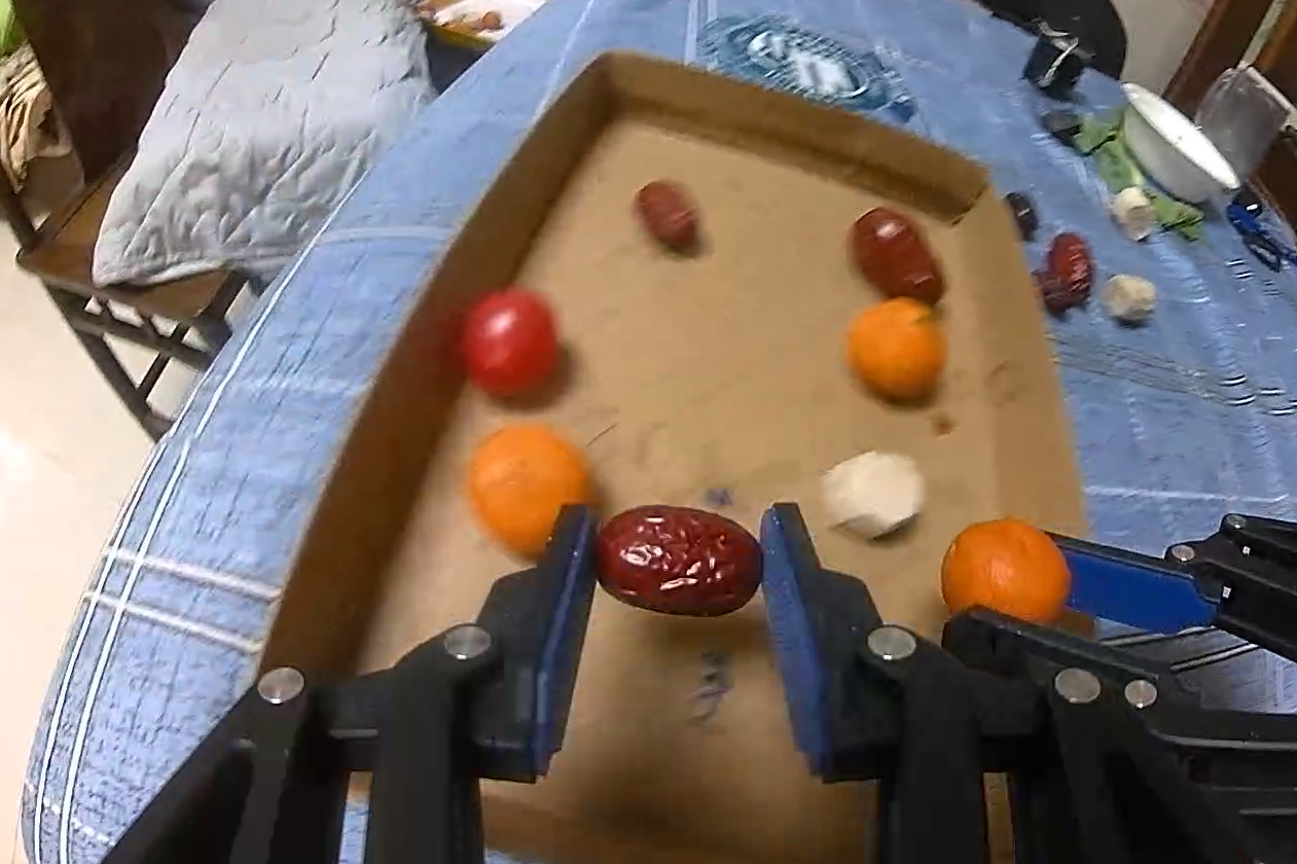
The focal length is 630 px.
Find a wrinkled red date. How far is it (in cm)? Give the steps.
Position in the image: (678, 563)
Endpoints: (673, 616), (684, 506)
Apparent size = √((684 - 673)² + (616 - 506)²) = 111 px
Real size ≈ 2.0 cm
Depth = focal length · real size / apparent size = 630 · 2.0 / 111 = 11.4 cm
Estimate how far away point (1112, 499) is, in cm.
21.8
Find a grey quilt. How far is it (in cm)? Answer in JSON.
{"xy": [264, 113], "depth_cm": 51.4}
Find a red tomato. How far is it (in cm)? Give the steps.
Position in the image: (511, 342)
Endpoints: (500, 291), (521, 400)
Apparent size = √((521 - 500)² + (400 - 291)²) = 111 px
Real size ≈ 3.2 cm
Depth = focal length · real size / apparent size = 630 · 3.2 / 111 = 18.2 cm
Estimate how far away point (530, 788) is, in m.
0.123
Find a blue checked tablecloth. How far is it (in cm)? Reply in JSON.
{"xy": [1200, 391], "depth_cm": 28.0}
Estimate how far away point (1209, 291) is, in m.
0.349
